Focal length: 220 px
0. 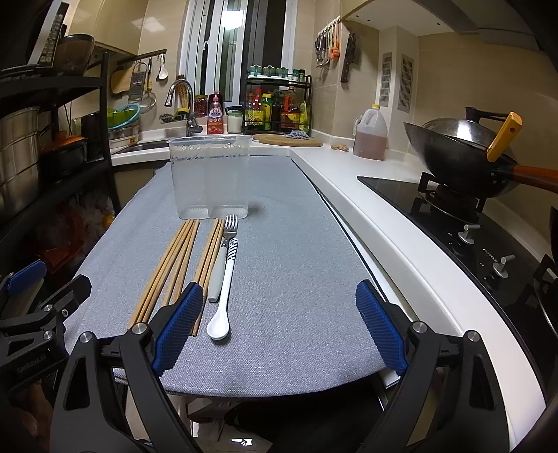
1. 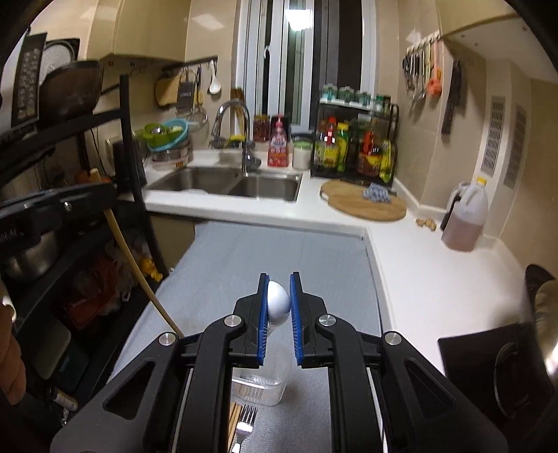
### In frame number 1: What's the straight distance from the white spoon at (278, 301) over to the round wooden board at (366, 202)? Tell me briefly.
Somewhere around 0.710 m.

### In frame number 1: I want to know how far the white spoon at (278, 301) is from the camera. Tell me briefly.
I'd say 0.110 m.

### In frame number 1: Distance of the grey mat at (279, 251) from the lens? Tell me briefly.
Estimated at 0.578 m.

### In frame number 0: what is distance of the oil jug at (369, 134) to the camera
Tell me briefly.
About 0.774 m from the camera.

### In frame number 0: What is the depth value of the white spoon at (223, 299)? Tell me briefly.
About 0.230 m from the camera.

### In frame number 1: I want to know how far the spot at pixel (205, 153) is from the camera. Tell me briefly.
Maybe 1.180 m.

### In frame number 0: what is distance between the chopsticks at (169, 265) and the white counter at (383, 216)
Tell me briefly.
roughly 0.351 m

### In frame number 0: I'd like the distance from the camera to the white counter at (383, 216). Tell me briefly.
About 0.337 m from the camera.

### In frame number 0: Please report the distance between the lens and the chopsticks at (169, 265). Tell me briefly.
About 0.276 m.

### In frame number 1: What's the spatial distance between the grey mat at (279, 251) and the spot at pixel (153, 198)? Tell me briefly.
Looks like 0.559 m.

